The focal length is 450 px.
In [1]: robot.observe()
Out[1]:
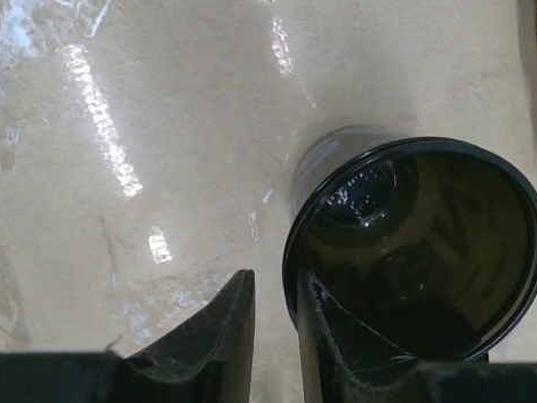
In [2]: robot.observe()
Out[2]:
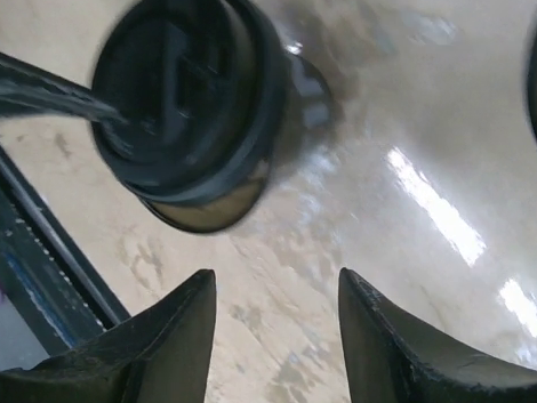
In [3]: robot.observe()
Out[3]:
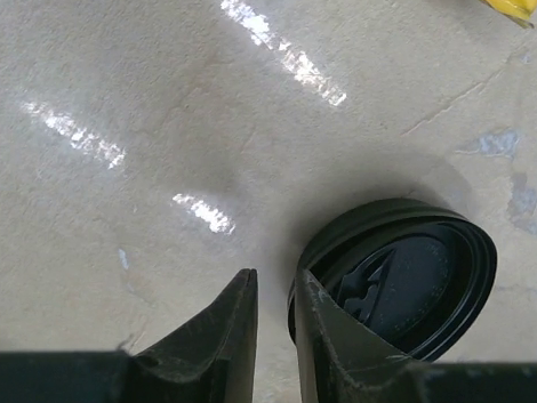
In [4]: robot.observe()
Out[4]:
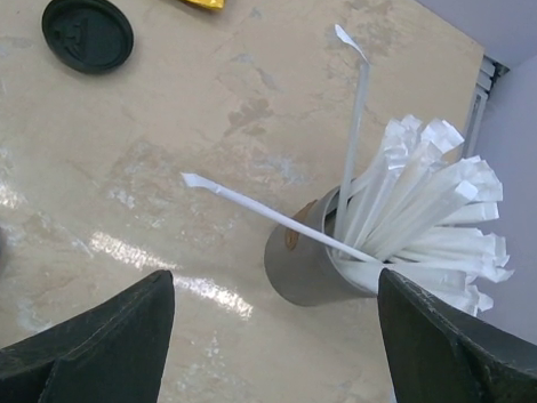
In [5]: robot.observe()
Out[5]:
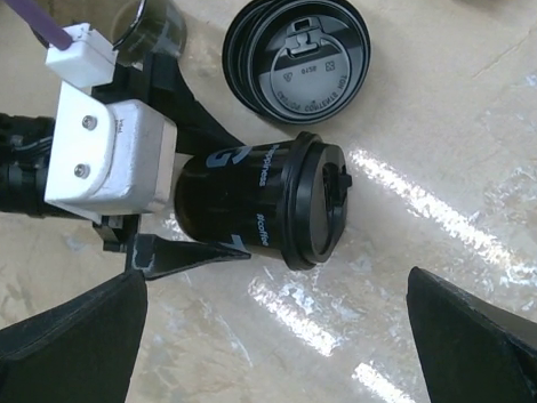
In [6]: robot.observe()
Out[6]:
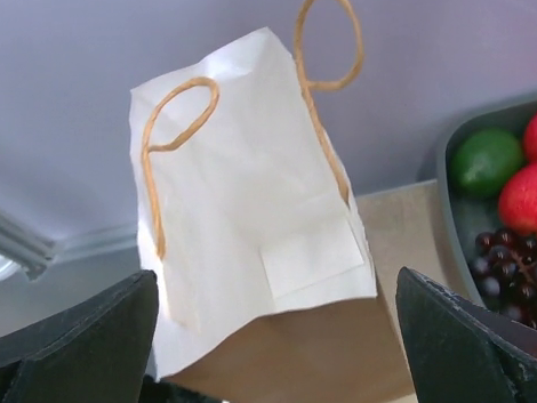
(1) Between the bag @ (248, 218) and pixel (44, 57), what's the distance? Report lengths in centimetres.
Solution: 23.1 centimeters
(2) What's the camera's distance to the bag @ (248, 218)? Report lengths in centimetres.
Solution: 44.1 centimeters
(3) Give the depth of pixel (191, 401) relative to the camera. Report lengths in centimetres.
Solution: 44.7 centimeters
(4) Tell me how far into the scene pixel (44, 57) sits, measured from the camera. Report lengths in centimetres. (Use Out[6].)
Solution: 40.3 centimeters
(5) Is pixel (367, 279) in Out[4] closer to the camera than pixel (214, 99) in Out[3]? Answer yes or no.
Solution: no
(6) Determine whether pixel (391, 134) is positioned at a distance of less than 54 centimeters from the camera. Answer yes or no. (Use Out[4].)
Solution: yes
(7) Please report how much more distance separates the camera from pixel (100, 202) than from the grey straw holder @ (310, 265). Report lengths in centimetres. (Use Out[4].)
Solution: 7.2 centimeters
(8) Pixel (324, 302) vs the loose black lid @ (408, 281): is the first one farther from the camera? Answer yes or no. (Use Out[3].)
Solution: no
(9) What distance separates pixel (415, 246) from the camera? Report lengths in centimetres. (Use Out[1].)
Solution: 21.9 centimeters
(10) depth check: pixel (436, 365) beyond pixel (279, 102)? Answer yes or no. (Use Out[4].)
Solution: no
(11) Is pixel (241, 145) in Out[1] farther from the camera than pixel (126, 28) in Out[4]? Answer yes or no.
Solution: no
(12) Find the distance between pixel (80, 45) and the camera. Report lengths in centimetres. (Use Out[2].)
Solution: 34.4 centimeters
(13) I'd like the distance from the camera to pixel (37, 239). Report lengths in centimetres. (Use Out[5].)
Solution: 40.4 centimeters
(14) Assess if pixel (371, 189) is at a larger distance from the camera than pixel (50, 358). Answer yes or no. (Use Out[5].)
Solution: yes
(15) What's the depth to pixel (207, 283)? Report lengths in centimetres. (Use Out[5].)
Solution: 36.4 centimeters
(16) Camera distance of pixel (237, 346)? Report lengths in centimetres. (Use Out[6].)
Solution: 21.7 centimeters
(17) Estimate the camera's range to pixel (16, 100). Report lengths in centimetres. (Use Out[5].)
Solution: 41.1 centimeters
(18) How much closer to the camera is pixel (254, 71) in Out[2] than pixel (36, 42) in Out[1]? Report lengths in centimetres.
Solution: 4.9 centimeters
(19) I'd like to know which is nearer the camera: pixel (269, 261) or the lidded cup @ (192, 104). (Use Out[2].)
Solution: the lidded cup @ (192, 104)
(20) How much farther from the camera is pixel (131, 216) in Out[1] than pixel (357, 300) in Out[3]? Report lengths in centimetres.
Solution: 5.6 centimeters
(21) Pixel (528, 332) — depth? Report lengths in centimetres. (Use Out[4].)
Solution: 44.6 centimeters
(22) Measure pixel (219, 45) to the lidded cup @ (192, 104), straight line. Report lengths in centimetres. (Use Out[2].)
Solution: 2.2 centimeters
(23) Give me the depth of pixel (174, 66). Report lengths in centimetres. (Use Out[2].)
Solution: 16.8 centimeters
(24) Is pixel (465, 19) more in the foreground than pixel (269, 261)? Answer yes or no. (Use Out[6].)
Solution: yes
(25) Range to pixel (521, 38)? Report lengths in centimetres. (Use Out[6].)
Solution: 40.1 centimeters
